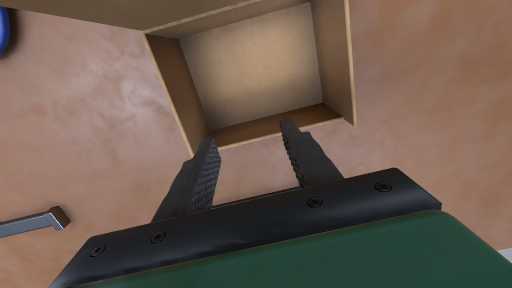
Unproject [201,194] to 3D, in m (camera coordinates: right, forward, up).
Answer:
(-0.031, 0.125, -0.029)

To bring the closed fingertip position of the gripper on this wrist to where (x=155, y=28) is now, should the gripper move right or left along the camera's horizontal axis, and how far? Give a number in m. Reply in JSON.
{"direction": "left", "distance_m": 0.076}

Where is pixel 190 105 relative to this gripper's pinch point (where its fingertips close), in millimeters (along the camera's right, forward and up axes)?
(-69, 66, 42)

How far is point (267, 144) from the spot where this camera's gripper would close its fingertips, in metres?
0.148

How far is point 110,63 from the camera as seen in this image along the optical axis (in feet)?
0.917

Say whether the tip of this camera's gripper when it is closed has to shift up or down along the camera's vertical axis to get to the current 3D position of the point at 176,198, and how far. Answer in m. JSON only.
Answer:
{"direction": "down", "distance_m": 0.029}

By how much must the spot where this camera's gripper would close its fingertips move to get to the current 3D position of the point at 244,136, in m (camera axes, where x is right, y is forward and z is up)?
(-0.008, 0.074, 0.007)

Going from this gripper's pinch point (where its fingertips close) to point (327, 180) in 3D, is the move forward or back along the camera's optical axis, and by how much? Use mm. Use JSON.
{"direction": "back", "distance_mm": 94}

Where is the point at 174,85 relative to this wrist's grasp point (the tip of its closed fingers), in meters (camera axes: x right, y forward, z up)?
(-0.075, 0.032, 0.055)

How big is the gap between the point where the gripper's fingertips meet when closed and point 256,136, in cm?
6.6

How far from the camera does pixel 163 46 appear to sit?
21.3cm

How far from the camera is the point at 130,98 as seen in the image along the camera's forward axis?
29.7 centimetres

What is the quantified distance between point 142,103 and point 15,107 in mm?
169

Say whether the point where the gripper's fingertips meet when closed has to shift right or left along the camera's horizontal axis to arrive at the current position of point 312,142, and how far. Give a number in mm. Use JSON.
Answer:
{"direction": "right", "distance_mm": 38}

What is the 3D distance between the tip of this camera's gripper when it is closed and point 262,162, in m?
0.161

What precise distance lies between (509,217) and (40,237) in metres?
0.845

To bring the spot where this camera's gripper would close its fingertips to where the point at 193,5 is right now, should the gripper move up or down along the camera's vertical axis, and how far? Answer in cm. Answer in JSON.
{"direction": "up", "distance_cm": 8.7}

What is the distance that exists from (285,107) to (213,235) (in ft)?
0.849

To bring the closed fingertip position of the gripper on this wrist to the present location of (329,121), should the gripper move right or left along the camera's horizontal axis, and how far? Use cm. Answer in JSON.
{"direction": "right", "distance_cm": 8.6}

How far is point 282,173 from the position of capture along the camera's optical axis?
35.2 centimetres
